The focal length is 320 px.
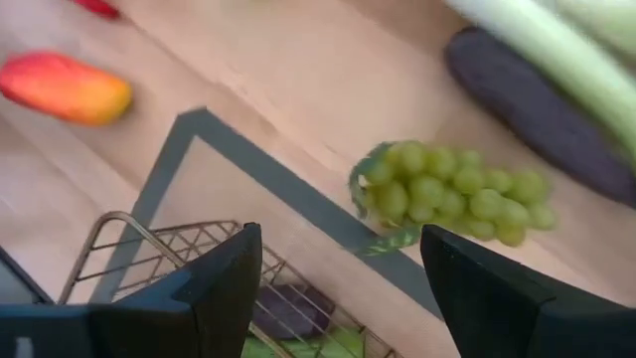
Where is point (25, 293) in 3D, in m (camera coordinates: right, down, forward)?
(-0.362, 0.139, 0.397)

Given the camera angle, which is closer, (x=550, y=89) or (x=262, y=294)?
(x=550, y=89)

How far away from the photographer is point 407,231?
0.21 meters

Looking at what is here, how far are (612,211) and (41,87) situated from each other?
0.45 metres

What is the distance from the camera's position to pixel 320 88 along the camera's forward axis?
258 mm

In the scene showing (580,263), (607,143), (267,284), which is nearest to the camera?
(607,143)

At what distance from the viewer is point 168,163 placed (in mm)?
311

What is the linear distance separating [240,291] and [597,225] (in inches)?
9.56

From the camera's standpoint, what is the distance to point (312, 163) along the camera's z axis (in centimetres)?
26.6

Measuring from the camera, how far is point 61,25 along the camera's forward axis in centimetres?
33.5

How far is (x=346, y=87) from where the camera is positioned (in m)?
0.25

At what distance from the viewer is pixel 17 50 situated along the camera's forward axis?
35.8cm

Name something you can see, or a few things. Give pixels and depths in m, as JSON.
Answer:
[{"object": "dark purple eggplant", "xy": [532, 110], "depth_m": 0.194}]

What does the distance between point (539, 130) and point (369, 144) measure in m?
0.11

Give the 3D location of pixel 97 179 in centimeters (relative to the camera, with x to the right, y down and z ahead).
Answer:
(-23.4, -0.3, 34.2)

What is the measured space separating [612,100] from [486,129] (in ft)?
0.22

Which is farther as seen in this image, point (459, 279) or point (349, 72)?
point (349, 72)

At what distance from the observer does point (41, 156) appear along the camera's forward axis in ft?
1.20
